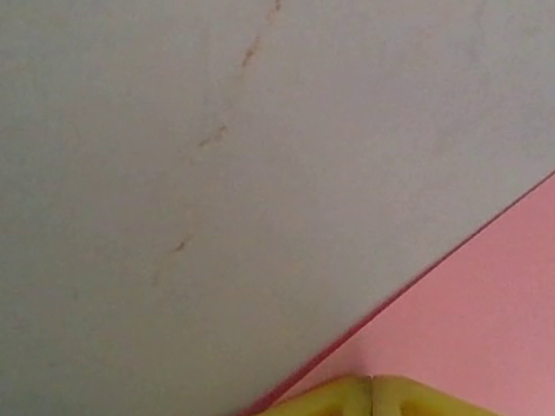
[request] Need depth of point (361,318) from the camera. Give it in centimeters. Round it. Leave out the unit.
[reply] 9
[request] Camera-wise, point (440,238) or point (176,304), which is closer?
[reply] point (176,304)
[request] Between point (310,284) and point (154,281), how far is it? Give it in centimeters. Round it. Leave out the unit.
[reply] 2
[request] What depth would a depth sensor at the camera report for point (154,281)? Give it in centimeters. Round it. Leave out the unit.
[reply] 7
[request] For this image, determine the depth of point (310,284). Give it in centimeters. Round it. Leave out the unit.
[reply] 8
